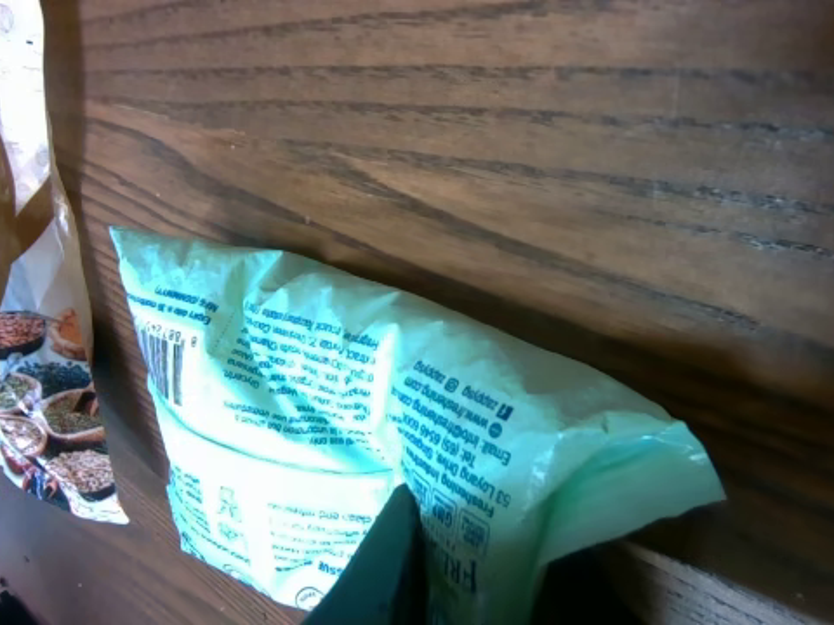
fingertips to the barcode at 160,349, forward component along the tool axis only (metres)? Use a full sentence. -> The forward distance from the fingertips along the approach axis to the barcode at 160,349 is 0.031 metres.
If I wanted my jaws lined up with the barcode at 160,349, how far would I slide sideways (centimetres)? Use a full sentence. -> The left/right displacement of the barcode at 160,349 relative to the tool tip is 7.0 centimetres to the left.
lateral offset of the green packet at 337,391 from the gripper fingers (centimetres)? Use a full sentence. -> The arm's lateral step to align the jaws with the green packet at 337,391 is 2.6 centimetres to the left.
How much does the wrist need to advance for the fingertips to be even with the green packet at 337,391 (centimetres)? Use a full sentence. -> Only counting the approach direction, the green packet at 337,391 is forward of the fingertip plane by 0.9 centimetres.
